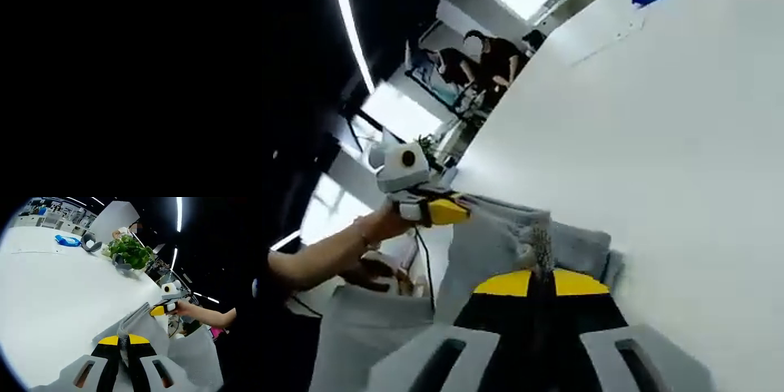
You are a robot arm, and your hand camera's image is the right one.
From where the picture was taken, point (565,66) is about 50 cm away.
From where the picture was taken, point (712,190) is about 12 cm away.
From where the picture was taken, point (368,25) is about 237 cm away.
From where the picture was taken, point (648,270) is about 13 cm away.
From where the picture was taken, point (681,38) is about 19 cm away.
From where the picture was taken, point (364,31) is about 243 cm away.
